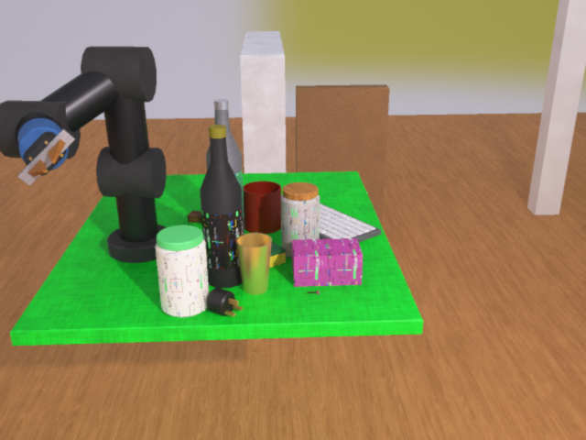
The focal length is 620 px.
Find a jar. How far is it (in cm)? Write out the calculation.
Location: (298, 214)
Opposite edges: (281, 220), (319, 220)
Size in pixels = 319 − 281 = 38 px
Real size ≈ 7.6 cm
Distance from the camera = focal length × real size / size in pixels = 620 × 7.6 / 38 = 124.0 cm
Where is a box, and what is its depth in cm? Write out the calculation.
Location: (327, 262)
Opposite edges: (292, 263), (361, 261)
Size in pixels = √((361 − 292)² + (263 − 261)²) = 69 px
Real size ≈ 13.0 cm
Distance from the camera = focal length × real size / size in pixels = 620 × 13.0 / 69 = 116.8 cm
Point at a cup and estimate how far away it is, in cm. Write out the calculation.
Location: (255, 261)
Opposite edges: (254, 233), (254, 294)
Size in pixels = 294 − 233 = 61 px
Real size ≈ 11.4 cm
Distance from the camera = focal length × real size / size in pixels = 620 × 11.4 / 61 = 115.9 cm
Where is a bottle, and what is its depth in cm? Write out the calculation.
Location: (221, 214)
Opposite edges: (200, 207), (242, 205)
Size in pixels = √((242 − 200)² + (207 − 205)²) = 42 px
Real size ≈ 7.4 cm
Distance from the camera = focal length × real size / size in pixels = 620 × 7.4 / 42 = 109.2 cm
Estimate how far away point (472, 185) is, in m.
3.956
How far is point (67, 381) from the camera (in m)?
2.137
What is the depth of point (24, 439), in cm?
188.1
